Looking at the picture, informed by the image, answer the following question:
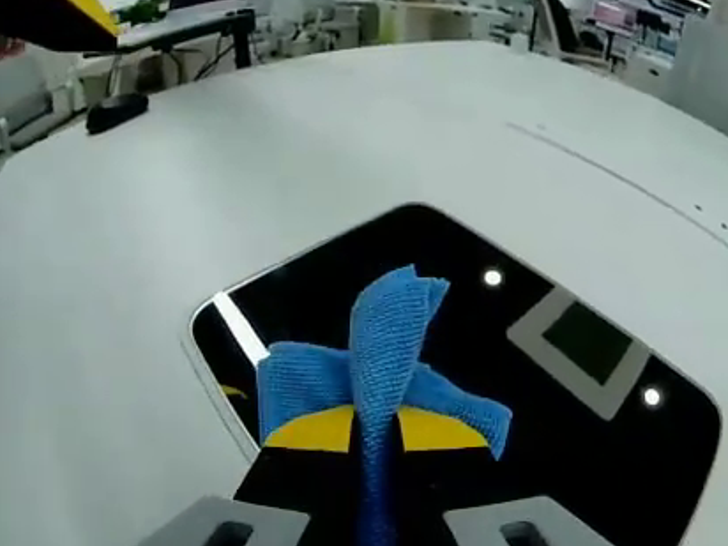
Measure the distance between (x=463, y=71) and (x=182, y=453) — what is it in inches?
24.72

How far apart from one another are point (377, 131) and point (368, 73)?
0.805 ft

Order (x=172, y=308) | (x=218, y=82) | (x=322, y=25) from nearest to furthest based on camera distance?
(x=172, y=308) → (x=218, y=82) → (x=322, y=25)

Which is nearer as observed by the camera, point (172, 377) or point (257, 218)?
point (172, 377)

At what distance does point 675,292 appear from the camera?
176 mm

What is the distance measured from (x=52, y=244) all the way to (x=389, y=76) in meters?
0.478

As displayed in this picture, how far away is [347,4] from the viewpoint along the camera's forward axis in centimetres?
341.5

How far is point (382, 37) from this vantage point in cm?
339.1

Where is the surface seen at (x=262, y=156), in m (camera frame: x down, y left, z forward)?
(-0.098, 0.086, 0.297)

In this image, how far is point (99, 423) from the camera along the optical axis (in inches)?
4.87

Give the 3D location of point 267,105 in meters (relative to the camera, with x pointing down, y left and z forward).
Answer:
(-0.200, 0.116, 0.403)

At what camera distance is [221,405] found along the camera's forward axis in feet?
0.439

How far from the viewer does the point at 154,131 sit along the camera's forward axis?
0.363 meters

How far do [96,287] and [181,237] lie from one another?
65 mm

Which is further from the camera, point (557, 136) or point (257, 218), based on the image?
point (557, 136)

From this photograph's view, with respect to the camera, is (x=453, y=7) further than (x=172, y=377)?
Yes

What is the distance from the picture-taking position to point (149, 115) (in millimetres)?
415

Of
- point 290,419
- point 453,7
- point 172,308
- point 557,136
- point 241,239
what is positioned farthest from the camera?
point 453,7

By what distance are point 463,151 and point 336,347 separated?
0.224 m

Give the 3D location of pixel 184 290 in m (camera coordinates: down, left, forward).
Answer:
(0.011, 0.096, 0.184)

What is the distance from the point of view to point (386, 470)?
0.093 metres

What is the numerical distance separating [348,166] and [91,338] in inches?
8.56

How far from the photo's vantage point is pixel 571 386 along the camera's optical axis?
13.6 cm
